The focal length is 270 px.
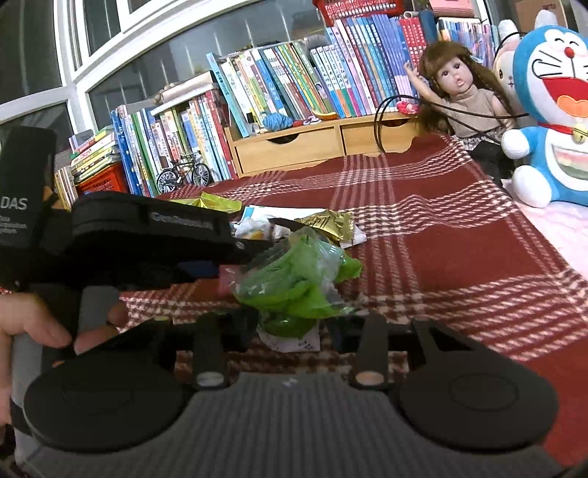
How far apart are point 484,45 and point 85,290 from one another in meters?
0.685

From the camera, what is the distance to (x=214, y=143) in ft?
2.188

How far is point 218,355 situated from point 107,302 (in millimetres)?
91

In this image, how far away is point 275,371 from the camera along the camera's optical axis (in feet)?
0.520

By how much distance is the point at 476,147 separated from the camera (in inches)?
13.93

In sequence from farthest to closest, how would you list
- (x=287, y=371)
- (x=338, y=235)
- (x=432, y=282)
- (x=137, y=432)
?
(x=338, y=235) → (x=432, y=282) → (x=287, y=371) → (x=137, y=432)

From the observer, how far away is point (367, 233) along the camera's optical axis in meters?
0.275

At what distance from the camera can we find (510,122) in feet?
1.012

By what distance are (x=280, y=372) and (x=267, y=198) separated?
0.322 meters

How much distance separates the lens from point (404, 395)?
48 mm

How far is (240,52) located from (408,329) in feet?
2.321

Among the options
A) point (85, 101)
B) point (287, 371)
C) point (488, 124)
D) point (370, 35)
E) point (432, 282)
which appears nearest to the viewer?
point (287, 371)

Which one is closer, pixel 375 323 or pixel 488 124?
pixel 375 323

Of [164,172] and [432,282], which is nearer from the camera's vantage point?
[432,282]

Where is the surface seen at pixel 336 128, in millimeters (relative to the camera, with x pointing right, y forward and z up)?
(101, 557, 227)

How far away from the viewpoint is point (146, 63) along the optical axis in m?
0.815

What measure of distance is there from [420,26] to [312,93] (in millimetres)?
310

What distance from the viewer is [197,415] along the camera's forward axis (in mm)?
43

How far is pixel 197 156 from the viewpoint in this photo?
695 millimetres

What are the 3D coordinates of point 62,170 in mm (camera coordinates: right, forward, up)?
(-744, 654, 208)

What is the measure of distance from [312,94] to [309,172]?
22.7cm

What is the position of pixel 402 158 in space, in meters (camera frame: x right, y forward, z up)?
(0.209, 0.468, 0.140)

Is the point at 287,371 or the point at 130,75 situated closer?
the point at 287,371
